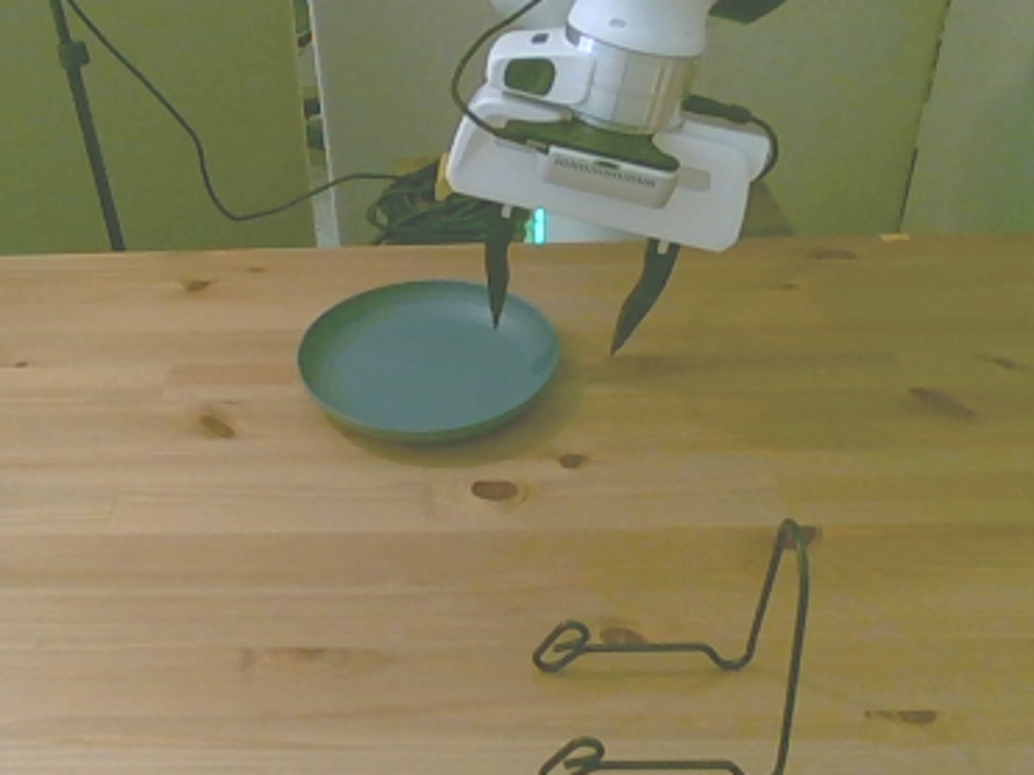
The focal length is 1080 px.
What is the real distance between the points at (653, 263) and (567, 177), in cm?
8.7
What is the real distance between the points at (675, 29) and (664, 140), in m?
0.076
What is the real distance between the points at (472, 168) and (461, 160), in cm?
1.0
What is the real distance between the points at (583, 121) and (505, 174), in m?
0.063
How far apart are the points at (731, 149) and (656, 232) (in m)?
0.073
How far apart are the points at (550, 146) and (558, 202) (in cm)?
3.8
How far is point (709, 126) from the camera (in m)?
0.695
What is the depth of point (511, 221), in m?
0.740
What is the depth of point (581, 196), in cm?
71.6
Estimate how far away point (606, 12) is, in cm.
64.3
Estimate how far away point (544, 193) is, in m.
0.719
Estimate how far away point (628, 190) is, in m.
0.709
